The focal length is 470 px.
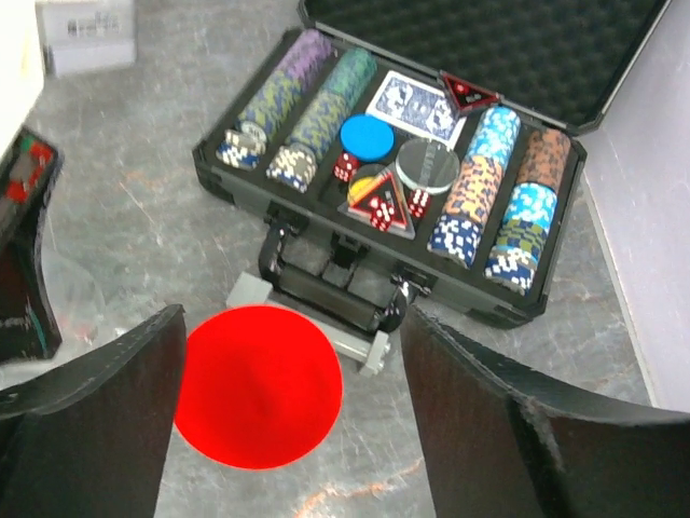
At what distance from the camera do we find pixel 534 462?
0.07 meters

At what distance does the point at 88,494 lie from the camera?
76mm

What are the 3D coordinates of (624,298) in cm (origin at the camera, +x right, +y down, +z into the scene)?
(27.3, 3.9, 48.3)

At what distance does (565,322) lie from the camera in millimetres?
457

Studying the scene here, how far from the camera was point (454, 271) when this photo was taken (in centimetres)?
39.7

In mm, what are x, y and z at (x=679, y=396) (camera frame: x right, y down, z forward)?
(296, 122, 443)

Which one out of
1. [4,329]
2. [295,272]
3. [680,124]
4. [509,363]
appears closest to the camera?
[509,363]

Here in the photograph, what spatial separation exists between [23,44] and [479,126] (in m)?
0.41

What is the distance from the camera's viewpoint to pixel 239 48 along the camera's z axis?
1.788ft

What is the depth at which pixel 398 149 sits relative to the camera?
444 millimetres

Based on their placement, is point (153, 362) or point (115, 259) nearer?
point (153, 362)

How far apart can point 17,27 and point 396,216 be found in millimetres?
318

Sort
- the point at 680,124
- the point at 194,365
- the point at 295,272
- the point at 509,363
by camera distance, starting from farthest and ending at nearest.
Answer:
the point at 680,124, the point at 295,272, the point at 194,365, the point at 509,363

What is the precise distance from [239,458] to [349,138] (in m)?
0.31

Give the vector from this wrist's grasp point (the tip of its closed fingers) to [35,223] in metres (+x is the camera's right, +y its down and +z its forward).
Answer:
(-0.102, -0.031, 0.018)

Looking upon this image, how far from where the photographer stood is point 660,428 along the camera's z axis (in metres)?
0.05

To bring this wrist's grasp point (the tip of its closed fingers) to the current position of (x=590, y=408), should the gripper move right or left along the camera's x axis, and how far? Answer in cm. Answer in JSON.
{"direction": "right", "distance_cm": 5.2}

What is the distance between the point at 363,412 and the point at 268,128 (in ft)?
0.87

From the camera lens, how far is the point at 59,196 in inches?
16.78

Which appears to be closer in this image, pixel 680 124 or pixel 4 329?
pixel 4 329

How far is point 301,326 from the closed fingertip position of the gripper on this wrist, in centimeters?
9.5

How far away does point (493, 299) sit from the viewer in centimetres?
39.2

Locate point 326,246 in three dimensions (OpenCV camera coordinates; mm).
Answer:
(-18, -11, 423)

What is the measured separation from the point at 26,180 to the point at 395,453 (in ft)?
1.08

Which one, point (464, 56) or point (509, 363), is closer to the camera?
point (509, 363)

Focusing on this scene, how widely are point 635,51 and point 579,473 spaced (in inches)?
20.39

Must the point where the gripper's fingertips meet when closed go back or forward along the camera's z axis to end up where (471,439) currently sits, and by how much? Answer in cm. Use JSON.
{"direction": "back", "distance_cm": 5.5}
